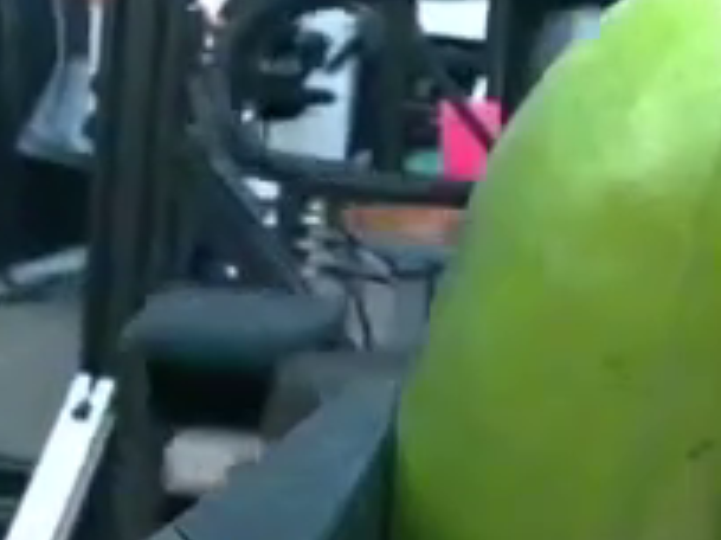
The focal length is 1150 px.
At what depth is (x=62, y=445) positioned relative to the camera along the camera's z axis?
594 millimetres

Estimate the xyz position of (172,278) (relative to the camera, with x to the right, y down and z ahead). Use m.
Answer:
(-0.091, 0.004, 0.593)

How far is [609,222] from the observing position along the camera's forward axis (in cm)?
8.1

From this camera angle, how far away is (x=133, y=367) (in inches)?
8.52

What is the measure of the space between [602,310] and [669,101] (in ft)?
0.052

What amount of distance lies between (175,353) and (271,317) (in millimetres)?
19

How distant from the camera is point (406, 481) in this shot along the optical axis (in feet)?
0.307

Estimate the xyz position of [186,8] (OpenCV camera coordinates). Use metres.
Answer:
(-0.080, -0.124, 0.562)

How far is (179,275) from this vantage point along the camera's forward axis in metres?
0.595

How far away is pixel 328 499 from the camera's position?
3.19 inches

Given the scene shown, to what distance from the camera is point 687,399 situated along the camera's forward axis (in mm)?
81

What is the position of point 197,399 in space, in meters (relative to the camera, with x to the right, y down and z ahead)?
(-0.030, 0.024, 0.224)

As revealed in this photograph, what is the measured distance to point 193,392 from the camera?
0.223 metres

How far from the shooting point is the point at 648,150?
8.0 cm
